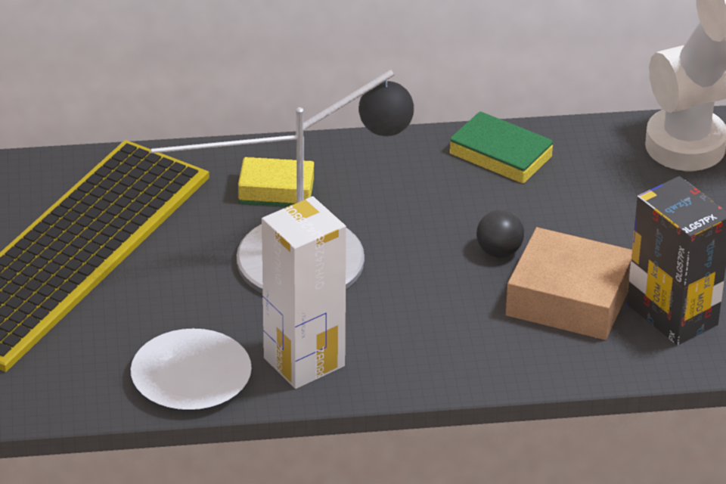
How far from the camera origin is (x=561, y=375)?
10.064 ft

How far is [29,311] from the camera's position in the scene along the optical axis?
3119mm

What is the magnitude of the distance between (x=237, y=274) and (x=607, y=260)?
17.79 inches

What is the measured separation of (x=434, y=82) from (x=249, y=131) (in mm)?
267

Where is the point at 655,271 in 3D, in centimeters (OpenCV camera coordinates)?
(34.6, 3.5, 309.0)

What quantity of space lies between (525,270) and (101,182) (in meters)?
0.567

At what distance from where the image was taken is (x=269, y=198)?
3.300m

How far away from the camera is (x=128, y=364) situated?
10.088ft

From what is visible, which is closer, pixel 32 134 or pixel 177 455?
pixel 32 134

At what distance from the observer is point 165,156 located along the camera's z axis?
3363 mm

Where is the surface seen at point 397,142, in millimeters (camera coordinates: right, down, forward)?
(45, -130, 3416)

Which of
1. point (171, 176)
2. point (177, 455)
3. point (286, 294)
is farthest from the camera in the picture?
point (177, 455)

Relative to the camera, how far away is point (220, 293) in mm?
3177

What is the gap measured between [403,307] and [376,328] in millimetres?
51

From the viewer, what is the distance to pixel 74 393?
3.034m

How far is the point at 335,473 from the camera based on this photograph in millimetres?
4075

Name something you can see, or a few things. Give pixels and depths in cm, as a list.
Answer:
- keyboard [85,240]: 322.6 cm

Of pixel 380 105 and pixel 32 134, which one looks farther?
pixel 32 134
